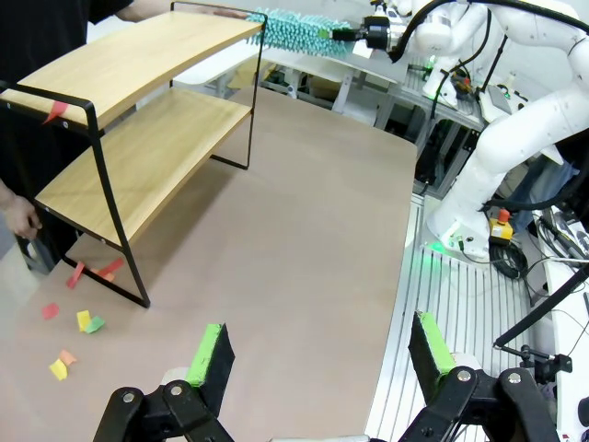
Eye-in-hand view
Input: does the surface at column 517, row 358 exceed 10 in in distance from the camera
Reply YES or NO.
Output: YES
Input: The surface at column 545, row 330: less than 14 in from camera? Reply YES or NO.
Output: NO
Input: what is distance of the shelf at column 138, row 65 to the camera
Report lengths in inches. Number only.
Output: 13.3
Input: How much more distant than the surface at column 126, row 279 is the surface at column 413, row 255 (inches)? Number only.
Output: 14.2
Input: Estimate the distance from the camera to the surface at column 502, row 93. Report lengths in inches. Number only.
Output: 80.9
